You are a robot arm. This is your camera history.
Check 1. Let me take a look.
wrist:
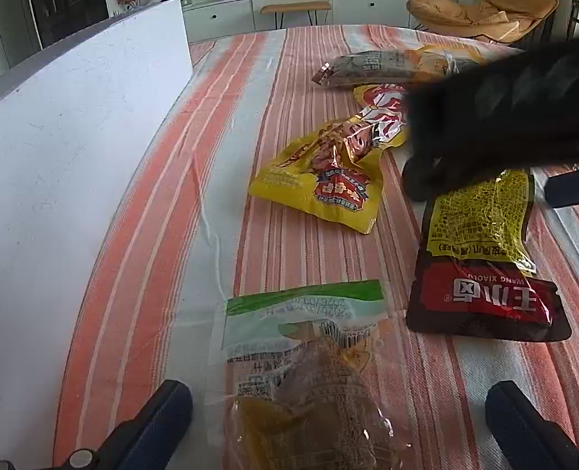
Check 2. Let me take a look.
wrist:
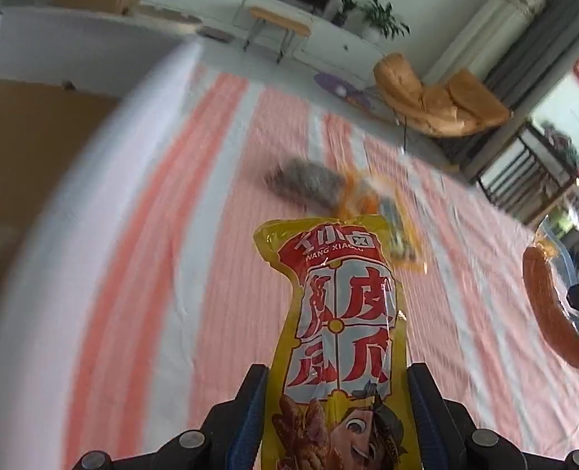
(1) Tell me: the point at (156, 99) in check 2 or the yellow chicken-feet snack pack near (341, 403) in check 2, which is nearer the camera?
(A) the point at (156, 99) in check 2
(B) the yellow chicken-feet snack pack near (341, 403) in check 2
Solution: B
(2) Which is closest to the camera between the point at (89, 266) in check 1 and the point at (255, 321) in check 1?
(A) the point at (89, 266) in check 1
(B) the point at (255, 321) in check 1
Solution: B
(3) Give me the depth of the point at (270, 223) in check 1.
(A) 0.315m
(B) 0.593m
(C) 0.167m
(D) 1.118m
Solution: C
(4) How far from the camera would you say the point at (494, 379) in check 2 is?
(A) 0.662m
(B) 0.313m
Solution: B
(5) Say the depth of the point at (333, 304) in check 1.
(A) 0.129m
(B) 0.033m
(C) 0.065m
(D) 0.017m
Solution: A
